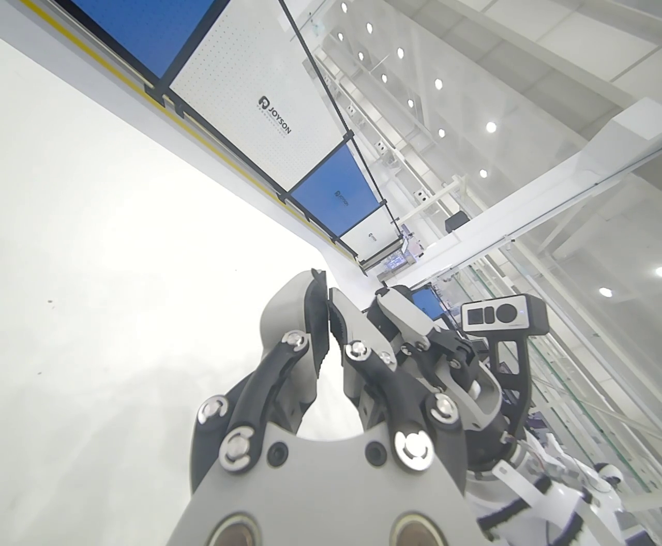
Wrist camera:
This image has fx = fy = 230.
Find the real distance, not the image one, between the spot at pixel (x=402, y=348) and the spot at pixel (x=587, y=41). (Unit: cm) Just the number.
359
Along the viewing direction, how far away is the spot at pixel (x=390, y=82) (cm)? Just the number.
441
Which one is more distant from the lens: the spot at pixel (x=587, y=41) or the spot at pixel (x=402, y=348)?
spot at pixel (x=587, y=41)
